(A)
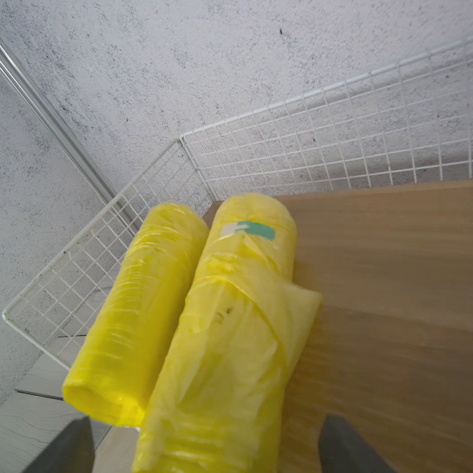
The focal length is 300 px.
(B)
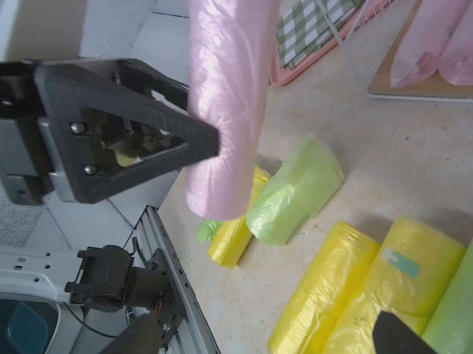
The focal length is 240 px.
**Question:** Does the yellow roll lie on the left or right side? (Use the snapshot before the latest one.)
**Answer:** Left.

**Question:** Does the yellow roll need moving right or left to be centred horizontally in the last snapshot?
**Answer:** Left.

